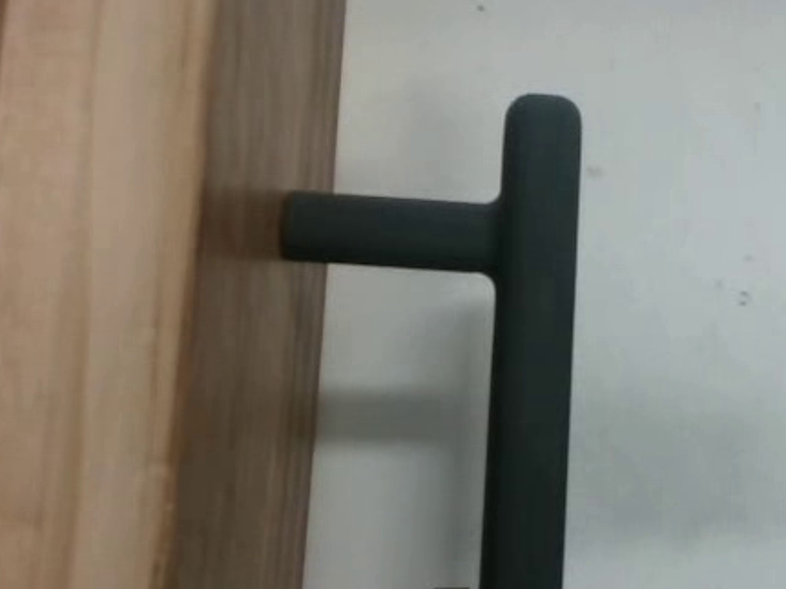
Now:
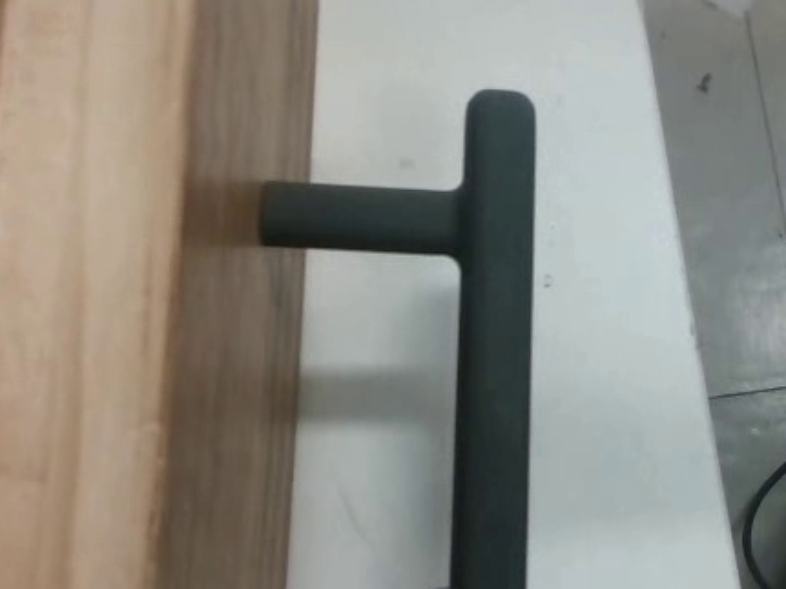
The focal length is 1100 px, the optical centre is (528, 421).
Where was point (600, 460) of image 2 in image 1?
out of view
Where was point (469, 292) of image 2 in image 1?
moved
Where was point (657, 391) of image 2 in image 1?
out of view
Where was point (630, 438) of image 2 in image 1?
out of view
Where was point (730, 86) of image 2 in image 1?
out of view
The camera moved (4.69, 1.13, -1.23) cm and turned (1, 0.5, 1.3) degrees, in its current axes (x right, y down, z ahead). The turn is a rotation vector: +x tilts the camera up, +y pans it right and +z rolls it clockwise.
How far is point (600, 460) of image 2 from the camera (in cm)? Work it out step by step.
Same point in image 1: out of view, so can't triangulate
Estimated depth ≈ 28.8 cm
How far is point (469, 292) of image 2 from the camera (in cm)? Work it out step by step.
Same point in image 1: it moved, so can't triangulate
Estimated depth ≈ 21.3 cm
